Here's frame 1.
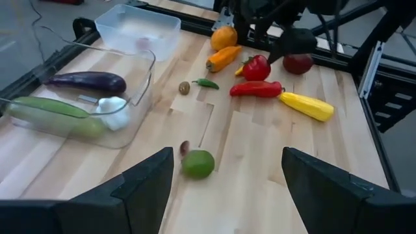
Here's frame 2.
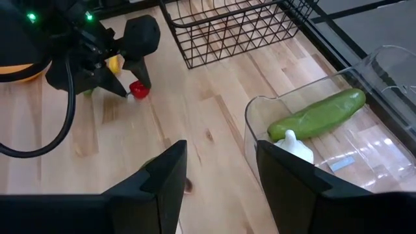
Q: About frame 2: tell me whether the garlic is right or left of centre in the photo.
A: Right.
